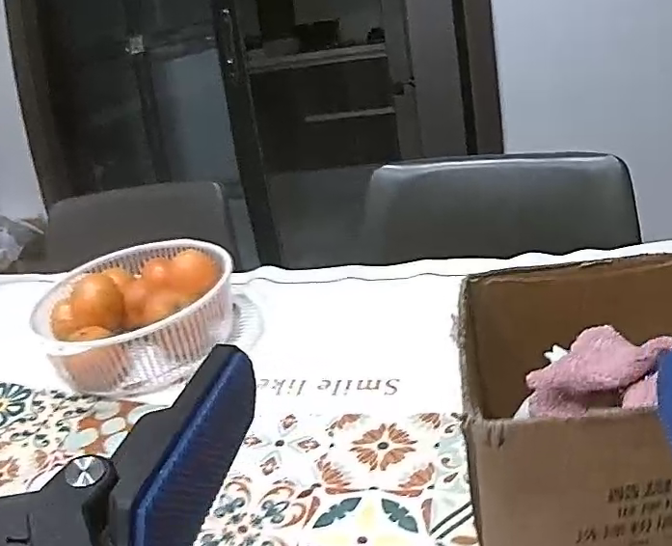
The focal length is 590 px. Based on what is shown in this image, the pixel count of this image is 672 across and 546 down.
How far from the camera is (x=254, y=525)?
0.41 metres

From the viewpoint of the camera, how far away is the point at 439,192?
0.78 meters

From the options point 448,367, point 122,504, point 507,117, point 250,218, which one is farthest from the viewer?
point 250,218

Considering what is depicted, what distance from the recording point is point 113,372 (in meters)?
0.58

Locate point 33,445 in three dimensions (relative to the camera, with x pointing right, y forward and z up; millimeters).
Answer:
(-316, 536, -181)

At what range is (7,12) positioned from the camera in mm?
1655

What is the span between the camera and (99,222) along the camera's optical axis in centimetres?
90.8

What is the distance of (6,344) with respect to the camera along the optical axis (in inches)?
29.16

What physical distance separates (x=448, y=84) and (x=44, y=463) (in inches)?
54.35

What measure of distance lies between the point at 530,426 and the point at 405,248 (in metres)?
0.55

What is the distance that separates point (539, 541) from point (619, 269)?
18.4cm

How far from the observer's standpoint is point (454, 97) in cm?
154.6

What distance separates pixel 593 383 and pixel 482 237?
0.49m

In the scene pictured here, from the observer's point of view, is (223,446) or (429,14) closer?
(223,446)

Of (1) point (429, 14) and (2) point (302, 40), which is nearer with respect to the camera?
(1) point (429, 14)

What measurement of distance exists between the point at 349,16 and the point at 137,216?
3.07 metres

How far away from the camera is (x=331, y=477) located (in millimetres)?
449

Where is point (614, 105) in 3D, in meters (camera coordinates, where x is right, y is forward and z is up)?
(0.698, 1.336, 0.417)

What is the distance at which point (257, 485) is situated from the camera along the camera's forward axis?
0.45 m

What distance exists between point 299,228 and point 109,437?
224.0cm

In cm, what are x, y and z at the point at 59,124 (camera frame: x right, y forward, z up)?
(-101.5, 192.5, 48.5)

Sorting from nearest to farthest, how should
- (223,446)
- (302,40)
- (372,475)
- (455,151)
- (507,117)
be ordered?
(223,446) → (372,475) → (507,117) → (455,151) → (302,40)

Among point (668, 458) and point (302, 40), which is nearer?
point (668, 458)
